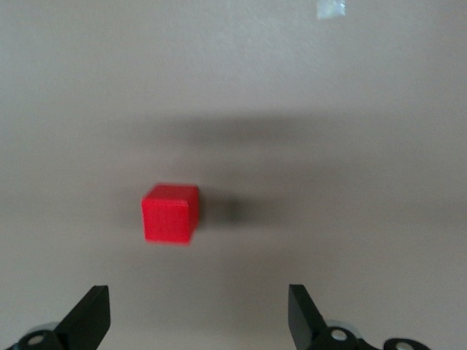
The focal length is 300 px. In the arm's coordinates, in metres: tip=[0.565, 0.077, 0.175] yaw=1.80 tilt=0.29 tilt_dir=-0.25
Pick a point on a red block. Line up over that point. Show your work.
Red block: at (171, 213)
Where the gripper would land: (231, 178)
Offset right in the image ≈ -0.054 m
Offset up in the image ≈ -0.019 m
Image right, in the arm's axes = (cos(yaw), sin(yaw)) = (cos(1.80), sin(1.80)) = (-0.227, 0.974)
Image up, in the arm's axes = (-sin(yaw), cos(yaw)) = (-0.974, -0.227)
Move = offset right × image right + offset up × image up = -0.054 × (-0.227, 0.974) + (-0.019) × (-0.974, -0.227) = (0.031, -0.048) m
New position = tip + move = (0.565, 0.077) + (0.031, -0.048) = (0.596, 0.029) m
Distance to move = √(0.031² + (-0.048)²) = 0.057 m
Already lined up (within 0.02 m)? 0.057 ≥ 0.02, so no
